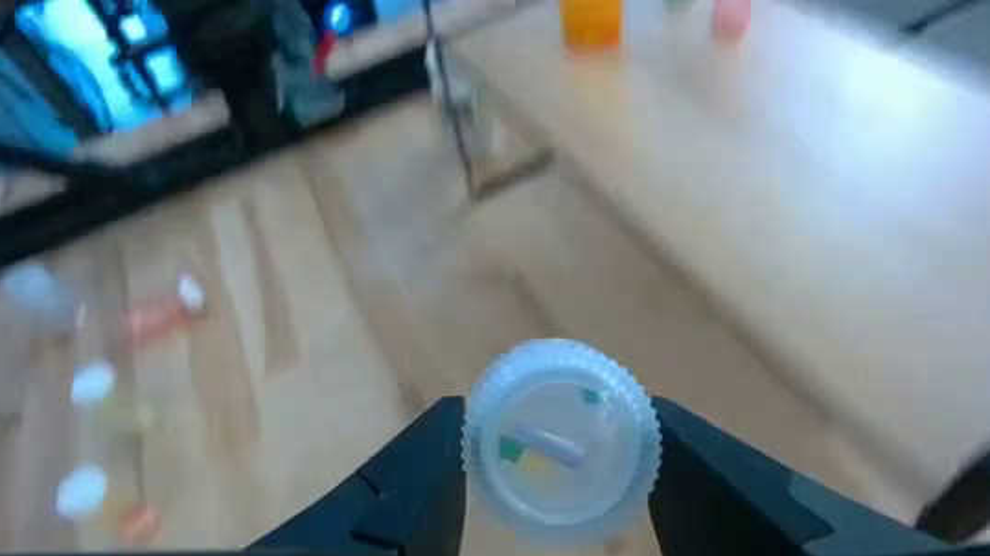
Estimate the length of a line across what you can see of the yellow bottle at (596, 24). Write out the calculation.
Actual size ≈ 3.6 cm
Edge pixels: (562, 24), (621, 24)
Size in the image = 621 - 562 = 59 px
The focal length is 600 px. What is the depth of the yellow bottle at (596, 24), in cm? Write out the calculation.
Depth = focal length × actual size / size in the image = 600 × 3.6 / 59 = 36.6 cm
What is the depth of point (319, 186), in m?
0.579
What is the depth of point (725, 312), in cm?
24.8
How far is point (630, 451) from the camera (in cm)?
9.5
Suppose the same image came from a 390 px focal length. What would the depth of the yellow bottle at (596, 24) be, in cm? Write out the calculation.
Depth = focal length × actual size / size in the image = 390 × 3.6 / 59 = 23.8 cm
